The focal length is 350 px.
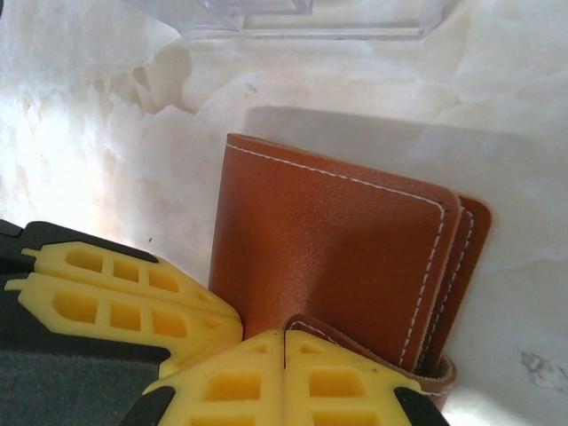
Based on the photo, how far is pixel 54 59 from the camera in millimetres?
200

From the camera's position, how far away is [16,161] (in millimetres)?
256

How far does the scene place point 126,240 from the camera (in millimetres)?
179

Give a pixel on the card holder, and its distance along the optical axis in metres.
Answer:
(337,240), 0.089 metres

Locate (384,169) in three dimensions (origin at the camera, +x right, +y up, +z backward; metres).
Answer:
(0.028, 0.013, -0.096)

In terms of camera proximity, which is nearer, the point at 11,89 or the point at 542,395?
the point at 542,395

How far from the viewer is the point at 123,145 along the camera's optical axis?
16.9 cm

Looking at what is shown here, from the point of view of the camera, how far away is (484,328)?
0.086 m

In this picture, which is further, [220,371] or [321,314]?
[321,314]

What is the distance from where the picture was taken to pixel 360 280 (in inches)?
3.38

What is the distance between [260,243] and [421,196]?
0.051 m

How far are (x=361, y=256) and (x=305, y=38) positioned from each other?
2.65 inches

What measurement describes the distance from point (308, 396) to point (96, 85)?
7.19 inches

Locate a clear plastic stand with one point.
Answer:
(293, 18)

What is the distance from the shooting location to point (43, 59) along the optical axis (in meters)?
0.208

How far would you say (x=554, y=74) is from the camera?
0.237 feet

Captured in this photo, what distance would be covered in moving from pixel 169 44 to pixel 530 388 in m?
0.163

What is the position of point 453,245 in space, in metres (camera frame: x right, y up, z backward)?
(0.038, -0.006, -0.078)

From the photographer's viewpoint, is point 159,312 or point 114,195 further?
point 114,195
